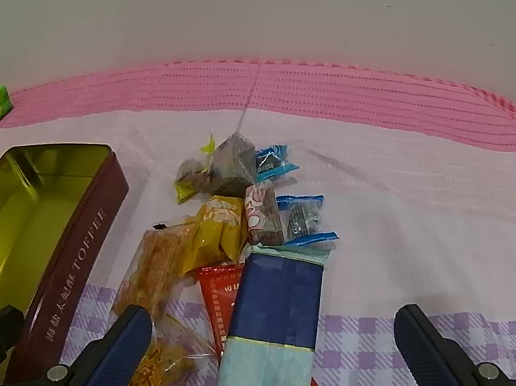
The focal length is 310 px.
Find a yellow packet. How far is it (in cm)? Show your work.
Pixel: (218, 238)
Opposite edges: (195, 232), (242, 245)
Size in pixels = √((242 − 195)² + (245 − 232)²) = 49 px
True size ≈ 3.6 cm
Depth = focal length × true size / size in pixels = 310 × 3.6 / 49 = 22.8 cm
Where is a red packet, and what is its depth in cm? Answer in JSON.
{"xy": [218, 281], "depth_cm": 21.2}
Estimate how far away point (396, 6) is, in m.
0.349
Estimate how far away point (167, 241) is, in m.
0.214
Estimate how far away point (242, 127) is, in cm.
33.5
